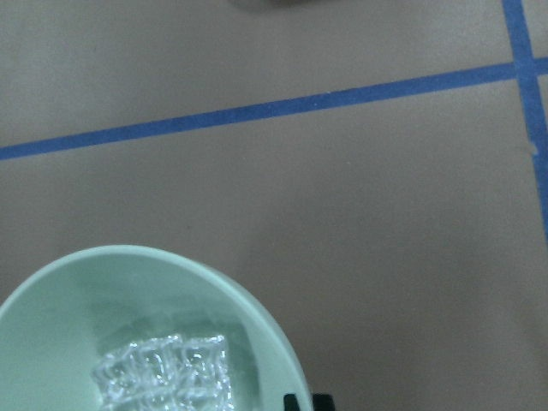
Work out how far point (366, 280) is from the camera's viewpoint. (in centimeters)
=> 24.2 centimeters
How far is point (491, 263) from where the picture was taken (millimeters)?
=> 226 millimeters
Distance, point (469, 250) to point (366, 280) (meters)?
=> 0.062 meters
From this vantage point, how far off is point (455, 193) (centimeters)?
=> 23.5 centimeters
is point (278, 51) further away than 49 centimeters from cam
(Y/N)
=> N
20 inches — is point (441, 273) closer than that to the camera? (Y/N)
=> Y
